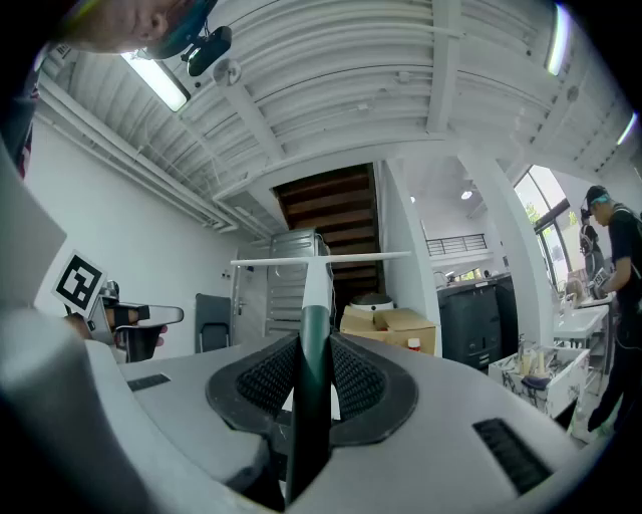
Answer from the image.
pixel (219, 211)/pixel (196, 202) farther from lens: pixel (219, 211)
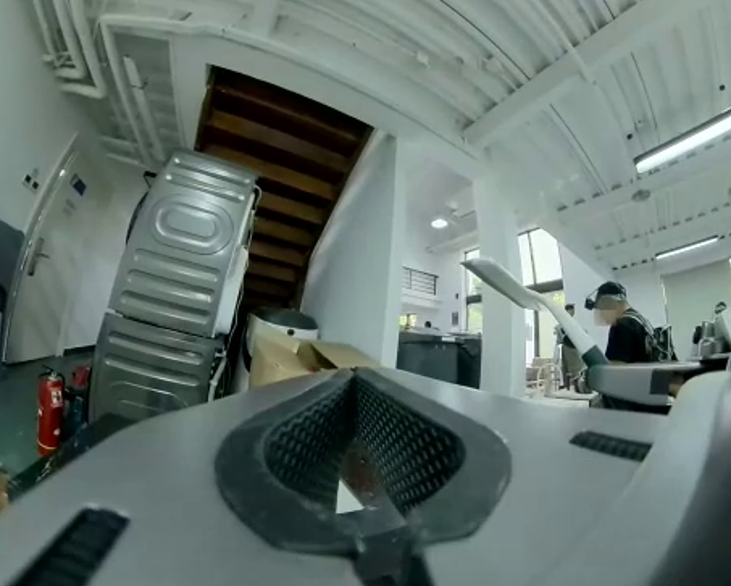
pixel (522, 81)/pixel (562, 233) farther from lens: pixel (562, 233)
